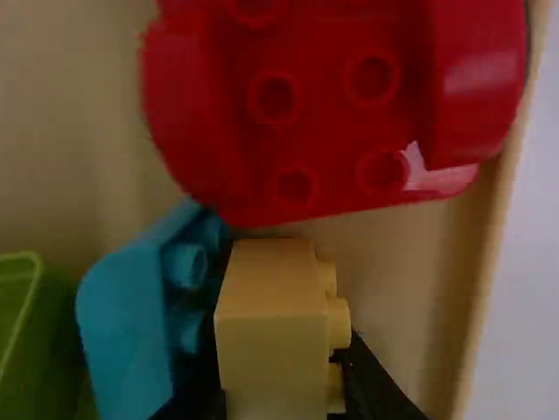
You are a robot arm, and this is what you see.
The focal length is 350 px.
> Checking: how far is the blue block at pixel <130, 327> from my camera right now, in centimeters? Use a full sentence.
The camera sees the blue block at pixel <130, 327> at a depth of 6.6 cm.
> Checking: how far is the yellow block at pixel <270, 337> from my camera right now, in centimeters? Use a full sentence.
The camera sees the yellow block at pixel <270, 337> at a depth of 5.8 cm.
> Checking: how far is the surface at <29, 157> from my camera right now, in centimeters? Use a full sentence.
The camera sees the surface at <29, 157> at a depth of 10.0 cm.
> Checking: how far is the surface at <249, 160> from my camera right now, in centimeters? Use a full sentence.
The camera sees the surface at <249, 160> at a depth of 6.2 cm.
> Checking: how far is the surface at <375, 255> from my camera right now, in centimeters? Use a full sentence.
The camera sees the surface at <375, 255> at a depth of 9.2 cm.
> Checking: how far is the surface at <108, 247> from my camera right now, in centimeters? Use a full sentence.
The camera sees the surface at <108, 247> at a depth of 10.4 cm.
